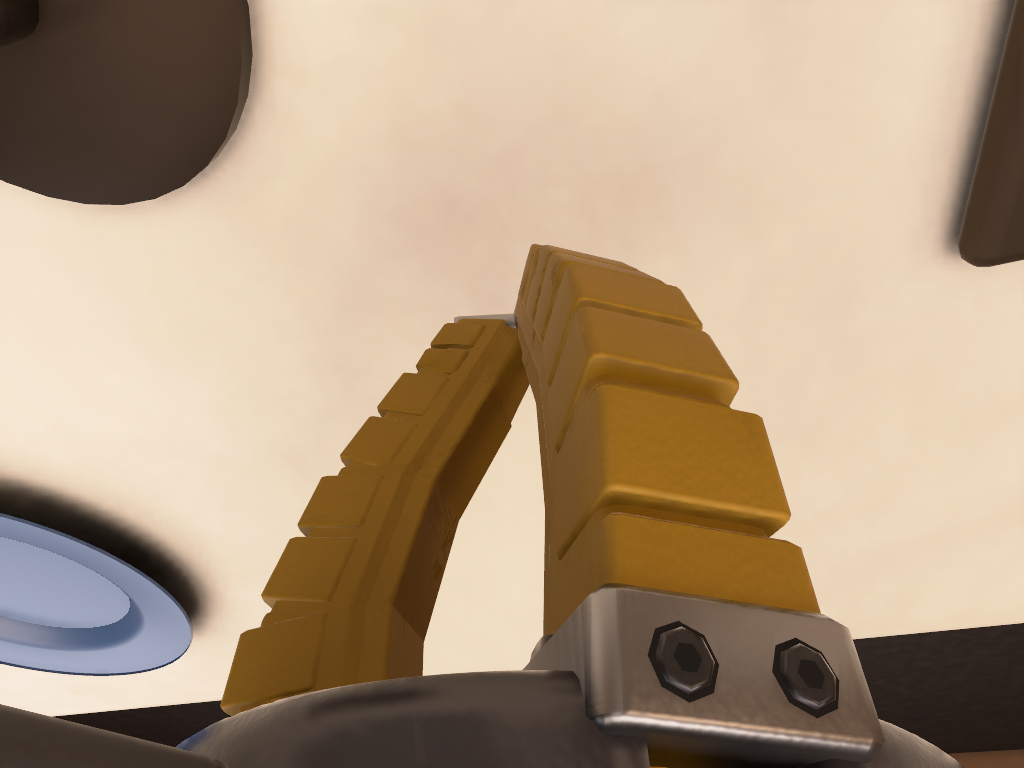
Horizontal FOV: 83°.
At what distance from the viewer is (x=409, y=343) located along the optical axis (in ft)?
0.74

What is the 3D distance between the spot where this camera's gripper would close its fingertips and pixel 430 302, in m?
0.08

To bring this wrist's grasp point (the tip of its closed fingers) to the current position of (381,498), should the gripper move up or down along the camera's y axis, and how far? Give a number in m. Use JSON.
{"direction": "down", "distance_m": 0.033}

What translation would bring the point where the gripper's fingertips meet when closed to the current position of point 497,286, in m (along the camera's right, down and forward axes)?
(-0.012, -0.022, 0.067)

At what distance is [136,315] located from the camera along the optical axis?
21.9 centimetres

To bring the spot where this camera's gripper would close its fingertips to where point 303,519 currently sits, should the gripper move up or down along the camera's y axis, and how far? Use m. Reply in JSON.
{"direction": "down", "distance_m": 0.037}

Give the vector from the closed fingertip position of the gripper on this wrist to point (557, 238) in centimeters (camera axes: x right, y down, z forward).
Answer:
(0.8, -3.6, 5.4)

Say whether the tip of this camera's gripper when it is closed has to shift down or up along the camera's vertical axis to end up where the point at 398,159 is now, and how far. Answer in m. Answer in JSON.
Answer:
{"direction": "up", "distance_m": 0.056}

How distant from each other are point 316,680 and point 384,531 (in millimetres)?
24

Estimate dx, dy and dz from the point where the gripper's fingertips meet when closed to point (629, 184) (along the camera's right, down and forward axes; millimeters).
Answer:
(30, -50, 41)

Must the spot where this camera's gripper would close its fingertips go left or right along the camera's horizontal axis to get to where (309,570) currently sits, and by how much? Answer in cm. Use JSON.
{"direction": "left", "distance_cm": 4.0}

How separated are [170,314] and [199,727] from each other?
3.26m

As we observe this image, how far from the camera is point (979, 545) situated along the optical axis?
0.31 metres

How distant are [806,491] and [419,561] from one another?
242 mm

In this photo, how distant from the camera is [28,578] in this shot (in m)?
0.34

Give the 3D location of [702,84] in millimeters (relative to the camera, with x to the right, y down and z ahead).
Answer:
(53, -84, 162)

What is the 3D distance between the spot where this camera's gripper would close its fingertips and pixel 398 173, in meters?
0.08

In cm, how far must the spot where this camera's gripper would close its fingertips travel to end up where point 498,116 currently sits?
7.2

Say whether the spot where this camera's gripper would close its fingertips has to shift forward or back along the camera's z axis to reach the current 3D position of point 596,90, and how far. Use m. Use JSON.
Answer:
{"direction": "forward", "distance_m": 0.023}

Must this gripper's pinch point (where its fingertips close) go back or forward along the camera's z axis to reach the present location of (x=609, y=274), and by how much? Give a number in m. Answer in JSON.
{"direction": "back", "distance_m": 0.061}
